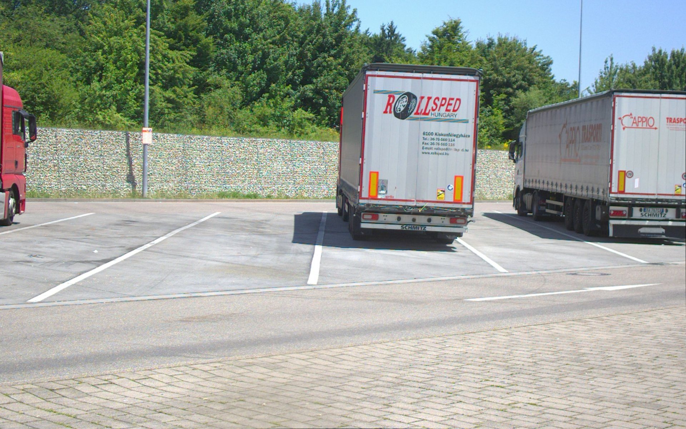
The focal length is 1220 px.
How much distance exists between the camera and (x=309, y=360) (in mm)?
9423

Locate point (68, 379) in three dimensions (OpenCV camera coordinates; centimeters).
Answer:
(-206, 127, 924)

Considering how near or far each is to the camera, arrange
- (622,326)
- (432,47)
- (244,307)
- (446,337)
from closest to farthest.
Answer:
1. (446,337)
2. (622,326)
3. (244,307)
4. (432,47)

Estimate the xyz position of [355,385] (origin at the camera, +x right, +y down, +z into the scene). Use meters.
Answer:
(0.10, 1.22, 8.53)

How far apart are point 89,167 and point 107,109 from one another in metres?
4.60

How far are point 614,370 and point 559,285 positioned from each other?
995 centimetres

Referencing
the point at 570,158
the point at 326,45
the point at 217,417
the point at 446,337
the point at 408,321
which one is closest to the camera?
the point at 217,417

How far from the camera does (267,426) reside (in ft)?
23.3

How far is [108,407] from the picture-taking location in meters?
7.60

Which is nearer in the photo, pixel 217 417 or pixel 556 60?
pixel 217 417

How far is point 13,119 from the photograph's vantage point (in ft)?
94.3

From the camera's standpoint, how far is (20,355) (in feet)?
34.4

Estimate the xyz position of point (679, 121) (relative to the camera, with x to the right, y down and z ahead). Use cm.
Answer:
(882, -231, 3184)

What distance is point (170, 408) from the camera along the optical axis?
7.58 metres

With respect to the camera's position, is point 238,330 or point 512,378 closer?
point 512,378

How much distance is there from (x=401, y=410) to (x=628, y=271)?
16.3 meters

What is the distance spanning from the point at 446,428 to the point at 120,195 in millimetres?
41165

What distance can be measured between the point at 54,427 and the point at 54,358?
11.4 feet

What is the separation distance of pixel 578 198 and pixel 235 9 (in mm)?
24448

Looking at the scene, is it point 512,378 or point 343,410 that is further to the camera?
point 512,378

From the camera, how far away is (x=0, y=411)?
24.0 feet

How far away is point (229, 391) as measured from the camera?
8221mm

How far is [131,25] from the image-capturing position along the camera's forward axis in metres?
52.4
